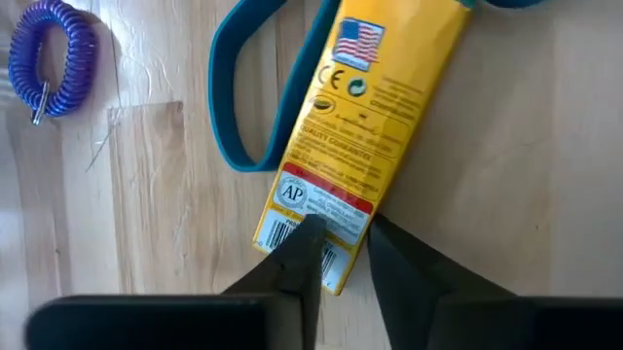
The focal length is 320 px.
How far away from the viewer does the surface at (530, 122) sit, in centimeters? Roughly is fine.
The surface at (530, 122) sits about 8 cm away.
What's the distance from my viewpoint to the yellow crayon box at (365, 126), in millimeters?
Depth: 86 mm.
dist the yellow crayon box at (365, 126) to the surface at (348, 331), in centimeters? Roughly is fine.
About 7 cm.
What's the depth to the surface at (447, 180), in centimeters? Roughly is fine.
Estimated at 9 cm.
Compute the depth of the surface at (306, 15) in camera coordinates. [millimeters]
It's 99 mm away.
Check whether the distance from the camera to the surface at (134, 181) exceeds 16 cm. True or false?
False
